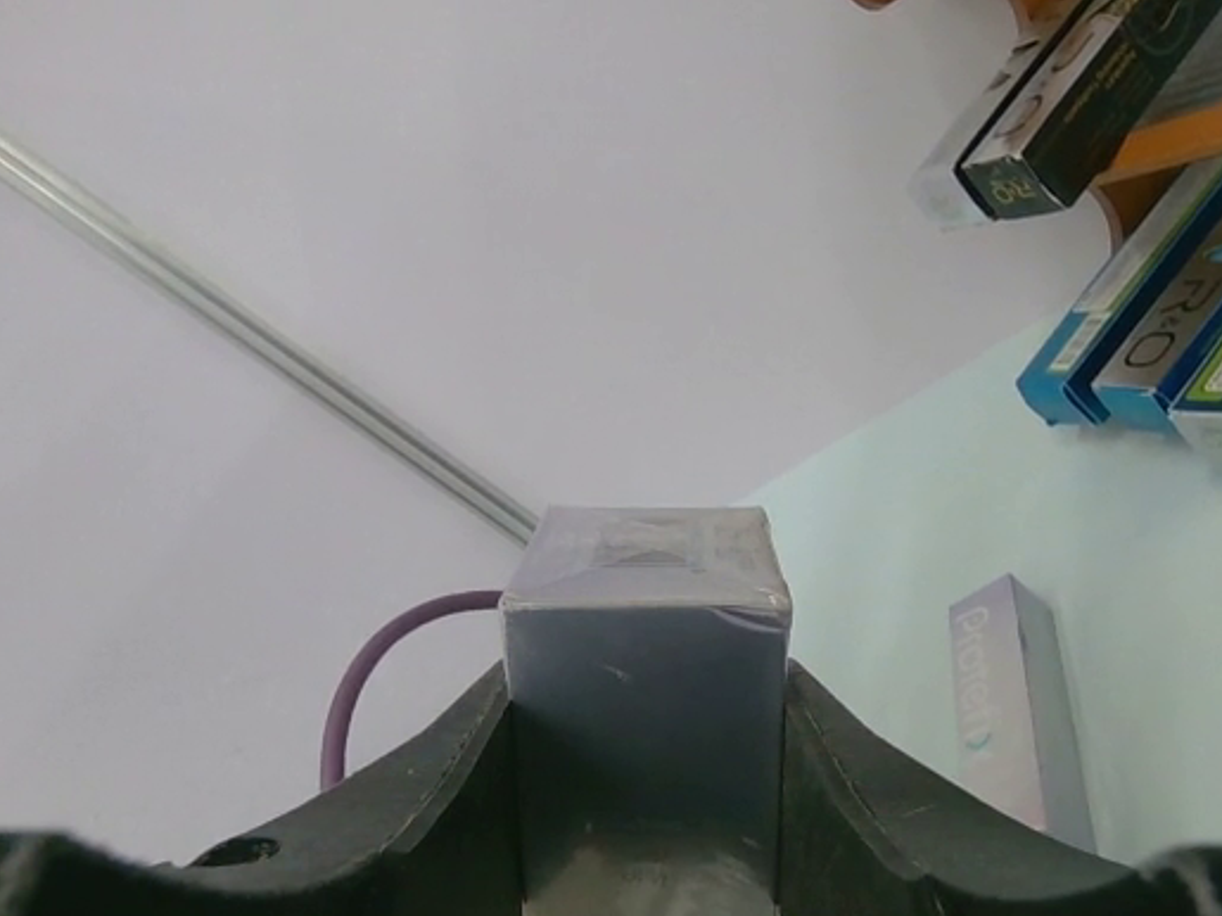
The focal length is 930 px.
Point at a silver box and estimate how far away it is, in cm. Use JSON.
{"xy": [648, 620], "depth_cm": 11.2}
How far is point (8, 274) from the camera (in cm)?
88.6
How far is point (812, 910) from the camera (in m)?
0.101
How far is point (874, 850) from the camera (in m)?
0.074
